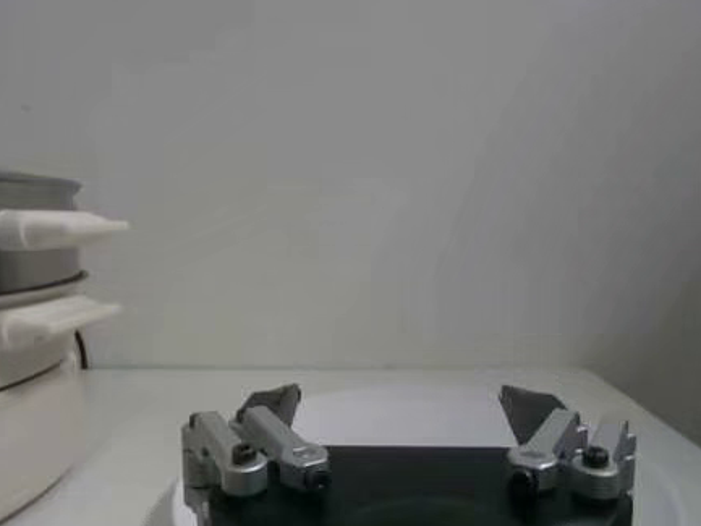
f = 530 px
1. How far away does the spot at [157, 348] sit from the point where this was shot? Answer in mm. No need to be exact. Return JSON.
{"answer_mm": 691}
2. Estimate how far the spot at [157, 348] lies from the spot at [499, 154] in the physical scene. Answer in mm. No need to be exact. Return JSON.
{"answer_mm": 500}
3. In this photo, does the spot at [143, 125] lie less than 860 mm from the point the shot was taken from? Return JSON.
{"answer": true}
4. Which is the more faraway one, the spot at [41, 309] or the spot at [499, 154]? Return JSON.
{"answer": "spot at [499, 154]"}
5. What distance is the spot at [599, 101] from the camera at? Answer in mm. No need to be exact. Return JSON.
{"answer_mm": 649}
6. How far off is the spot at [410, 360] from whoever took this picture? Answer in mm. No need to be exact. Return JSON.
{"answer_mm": 689}
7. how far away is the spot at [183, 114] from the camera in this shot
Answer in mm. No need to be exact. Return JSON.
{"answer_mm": 661}
